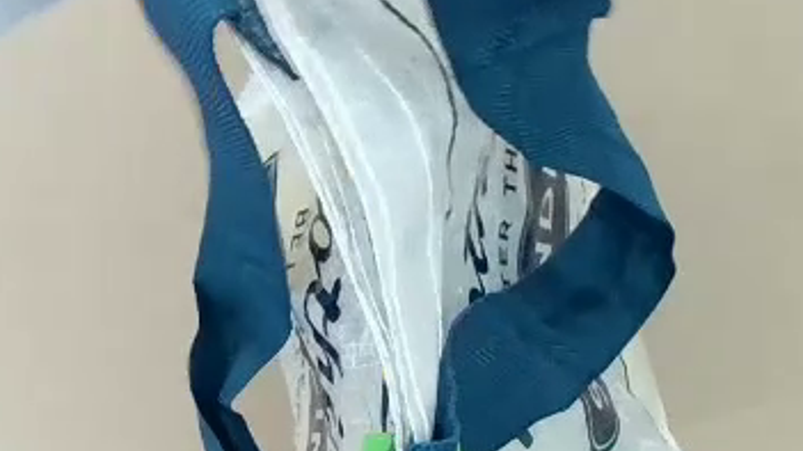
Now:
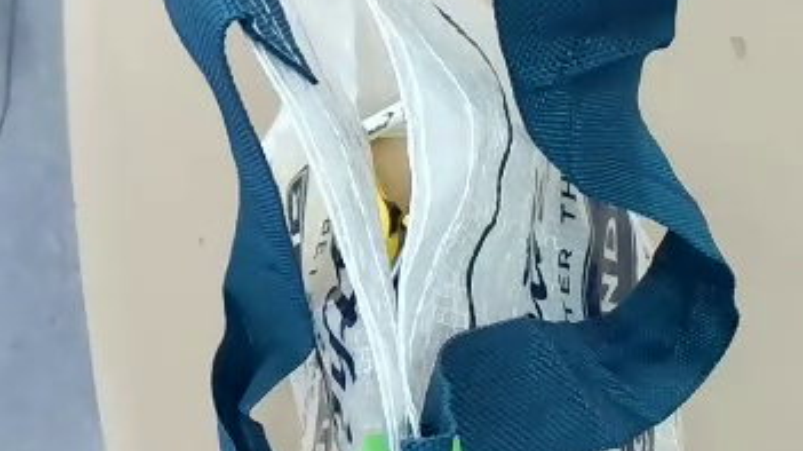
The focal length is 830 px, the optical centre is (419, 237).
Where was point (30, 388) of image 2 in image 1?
out of view
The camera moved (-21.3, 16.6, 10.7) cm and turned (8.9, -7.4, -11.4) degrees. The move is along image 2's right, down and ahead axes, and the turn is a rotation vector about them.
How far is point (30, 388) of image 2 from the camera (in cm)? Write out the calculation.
In image 1: out of view, so can't triangulate
Estimated depth ≈ 144.3 cm
